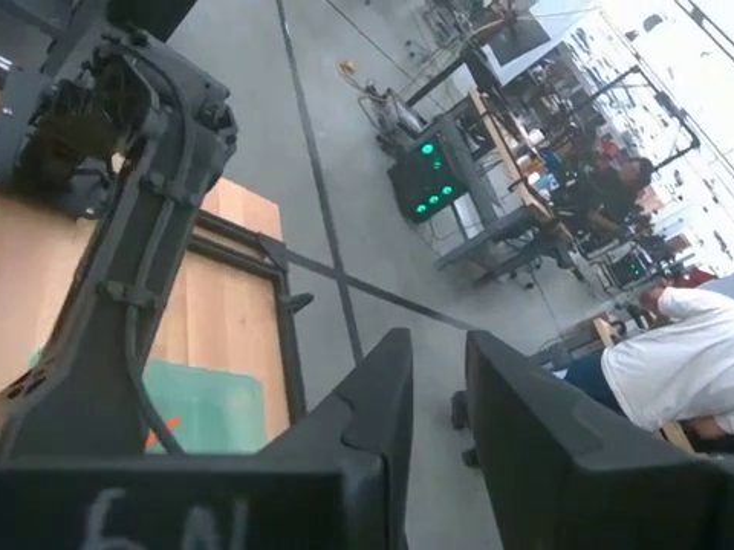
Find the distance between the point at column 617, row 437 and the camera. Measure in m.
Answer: 0.060 metres.
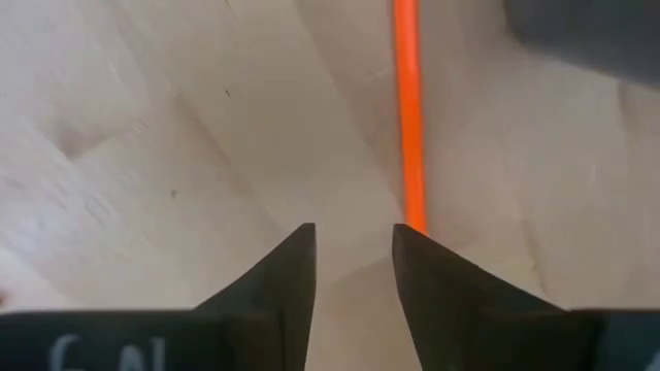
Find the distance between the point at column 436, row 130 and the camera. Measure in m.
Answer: 0.127 metres.
